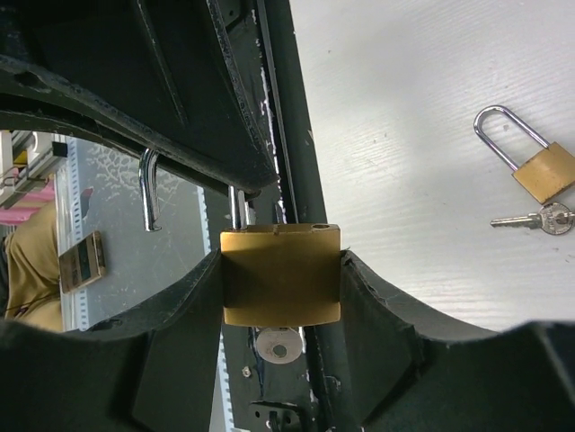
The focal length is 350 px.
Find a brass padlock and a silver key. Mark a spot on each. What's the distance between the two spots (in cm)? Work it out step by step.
Brass padlock: at (548, 173), depth ≈ 21.0 cm
Silver key: at (552, 218), depth ≈ 21.7 cm
Gap in the image plane ≈ 2.8 cm
Depth gap = 21.7 - 21.0 = 0.7 cm
Total distance = √(gap in the image plane² + depth gap²) = √(2.8² + 0.7²) = 2.9 cm
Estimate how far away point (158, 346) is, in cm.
6.3
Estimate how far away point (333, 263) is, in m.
0.137
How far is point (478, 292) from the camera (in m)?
0.244
